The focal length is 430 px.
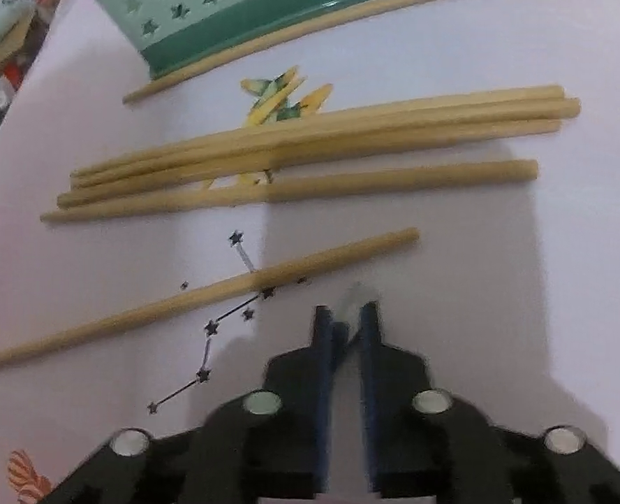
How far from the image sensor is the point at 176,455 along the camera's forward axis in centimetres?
7.5

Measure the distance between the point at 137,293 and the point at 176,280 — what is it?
0.020 meters

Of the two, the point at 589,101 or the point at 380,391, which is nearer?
the point at 380,391

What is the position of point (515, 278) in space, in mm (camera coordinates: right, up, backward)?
(62, -9, -121)

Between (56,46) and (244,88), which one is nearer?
(244,88)

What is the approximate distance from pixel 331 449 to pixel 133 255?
0.373 ft

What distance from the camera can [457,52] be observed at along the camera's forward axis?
161 millimetres

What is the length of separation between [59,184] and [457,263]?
21.5cm

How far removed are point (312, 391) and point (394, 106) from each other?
0.114 metres

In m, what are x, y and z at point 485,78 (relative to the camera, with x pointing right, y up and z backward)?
(0.069, 0.068, -0.152)

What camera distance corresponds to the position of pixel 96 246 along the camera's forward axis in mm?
187

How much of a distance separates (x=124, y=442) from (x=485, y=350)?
0.319 ft

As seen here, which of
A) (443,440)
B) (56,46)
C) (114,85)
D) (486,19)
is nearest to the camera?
(443,440)

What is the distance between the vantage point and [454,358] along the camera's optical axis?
11.9cm

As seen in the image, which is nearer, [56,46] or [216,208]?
[216,208]

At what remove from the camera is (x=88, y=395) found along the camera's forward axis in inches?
6.18

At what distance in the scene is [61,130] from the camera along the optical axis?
243mm

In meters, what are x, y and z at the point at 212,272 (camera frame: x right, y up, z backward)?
(-0.036, -0.008, -0.159)

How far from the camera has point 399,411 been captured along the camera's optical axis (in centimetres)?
8.1

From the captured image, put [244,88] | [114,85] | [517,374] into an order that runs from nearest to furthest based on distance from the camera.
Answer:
[517,374] → [244,88] → [114,85]

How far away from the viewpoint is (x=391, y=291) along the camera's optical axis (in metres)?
0.133

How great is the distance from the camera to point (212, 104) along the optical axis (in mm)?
196

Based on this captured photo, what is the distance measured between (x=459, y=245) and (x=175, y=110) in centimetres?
15.3
